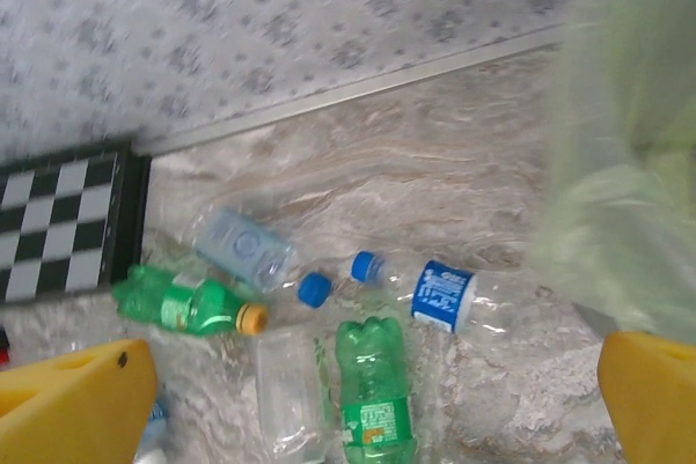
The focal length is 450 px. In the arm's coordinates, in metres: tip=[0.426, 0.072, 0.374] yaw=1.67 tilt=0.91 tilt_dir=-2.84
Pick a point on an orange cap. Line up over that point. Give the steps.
Orange cap: at (253, 314)
Spot straight below the gripper: (480, 390)
Offset right in the image ≈ -0.201 m
Offset up in the image ≈ 0.071 m
Image right, in the arm's axes = (cos(yaw), sin(yaw)) = (cos(1.67), sin(1.67)) = (-0.099, 0.995)
Image up, in the arm's axes = (-sin(yaw), cos(yaw)) = (-0.995, -0.099)
Move = offset right * image right + offset up * image up = -0.201 * (-0.099, 0.995) + 0.071 * (-0.995, -0.099) = (-0.051, -0.207) m
Goal = tip + move = (0.426, 0.072) + (-0.051, -0.207) = (0.375, -0.135) m
Length of the move = sqrt((-0.051)^2 + (-0.207)^2) = 0.213 m
Lined up before the move (within 0.02 m)? 0.213 >= 0.02, so no
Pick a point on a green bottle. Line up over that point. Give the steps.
Green bottle: at (374, 397)
Spot straight below the gripper: (480, 390)
Offset right in the image ≈ -0.081 m
Offset up in the image ≈ -0.004 m
Image right, in the arm's axes = (cos(yaw), sin(yaw)) = (cos(1.67), sin(1.67)) = (-0.099, 0.995)
Image up, in the arm's axes = (-sin(yaw), cos(yaw)) = (-0.995, -0.099)
Move = offset right * image right + offset up * image up = -0.081 * (-0.099, 0.995) + (-0.004) * (-0.995, -0.099) = (0.012, -0.080) m
Goal = tip + move = (0.426, 0.072) + (0.012, -0.080) = (0.438, -0.008) m
Length of the move = sqrt(0.012^2 + (-0.080)^2) = 0.081 m
Lined up before the move (within 0.02 m)? 0.081 >= 0.02, so no
